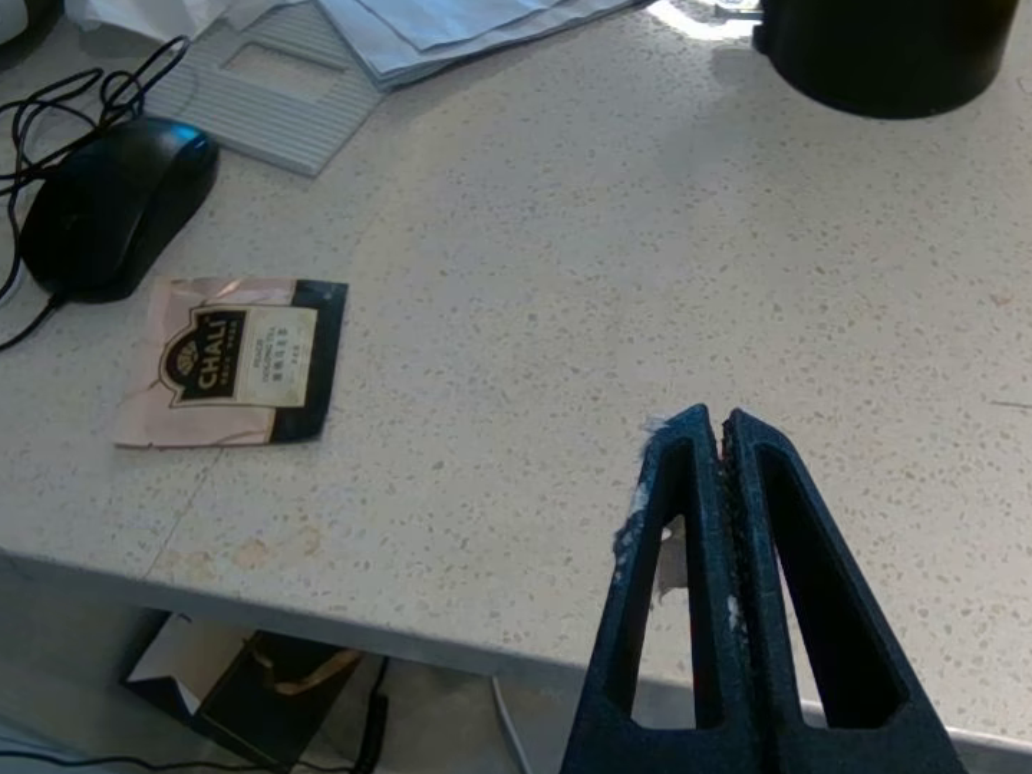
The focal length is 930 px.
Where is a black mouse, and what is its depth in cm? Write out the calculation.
Location: (122, 193)
Edge pixels: (61, 162), (165, 243)
Apparent span = √((165 - 61)² + (243 - 162)²) = 132 px
Actual span ≈ 6.8 cm
Depth = focal length × actual span / apparent span = 930 × 6.8 / 132 = 47.9 cm
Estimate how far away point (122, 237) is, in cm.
44.4
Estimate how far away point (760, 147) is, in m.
0.496
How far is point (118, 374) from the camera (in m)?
0.431
